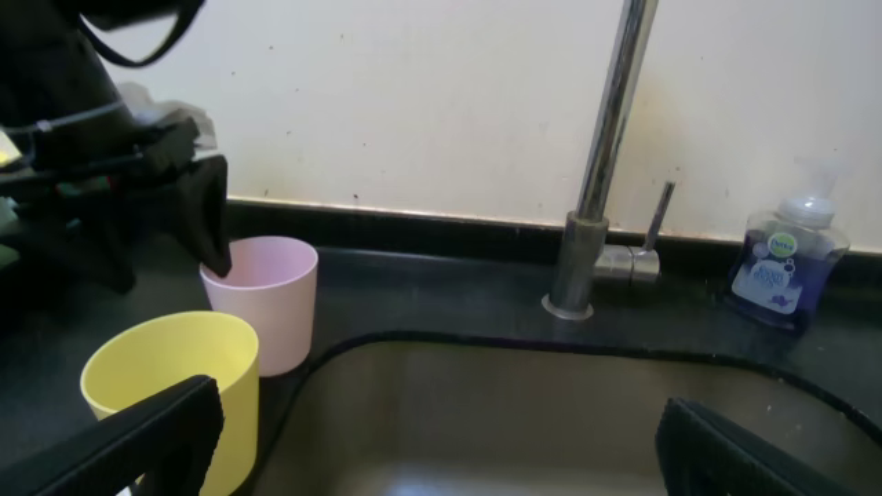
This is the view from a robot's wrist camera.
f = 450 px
If a scanner swept across the photo starting from its right edge, which would it reach first, the soap bottle located at (794, 248) or the faucet located at (589, 259)?
[A] the faucet
[B] the soap bottle
Answer: [B] the soap bottle
In a nearest-first ordering of the yellow cup located at (188, 343) and the soap bottle located at (794, 248) by distance from the camera, would placing the soap bottle located at (794, 248) first be correct or wrong?
[A] correct
[B] wrong
Answer: [B] wrong
In a vertically flipped version of this photo, is the yellow cup located at (188, 343) on the right or left?
[A] left
[B] right
Answer: [A] left
Suppose you skip the faucet located at (589, 259) except when it is nearer the camera than the yellow cup located at (188, 343). Do you skip the faucet located at (589, 259)?
[A] yes
[B] no
Answer: [A] yes
If x-coordinates increased from the right edge toward the left edge, would the faucet located at (589, 259) have a higher x-coordinate than the yellow cup located at (188, 343)?
[A] yes
[B] no
Answer: [B] no
If a waterline drawn on the image rose steadily from its bottom edge, which of the yellow cup located at (188, 343) or the soap bottle located at (794, 248) would it reach first?
[A] the soap bottle
[B] the yellow cup
Answer: [B] the yellow cup
